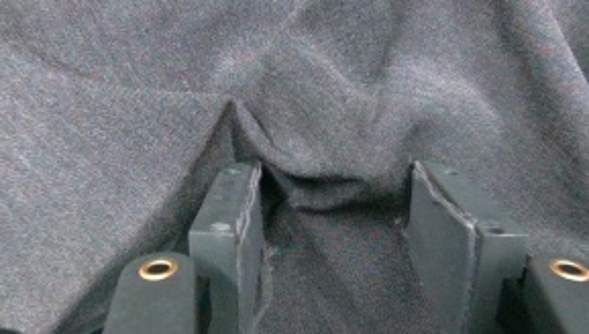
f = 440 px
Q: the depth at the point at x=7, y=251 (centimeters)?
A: around 10.4 centimeters
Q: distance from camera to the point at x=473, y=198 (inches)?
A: around 3.2 inches
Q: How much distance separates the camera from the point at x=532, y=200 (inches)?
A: around 4.2 inches
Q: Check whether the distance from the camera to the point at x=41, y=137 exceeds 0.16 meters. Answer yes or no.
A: no
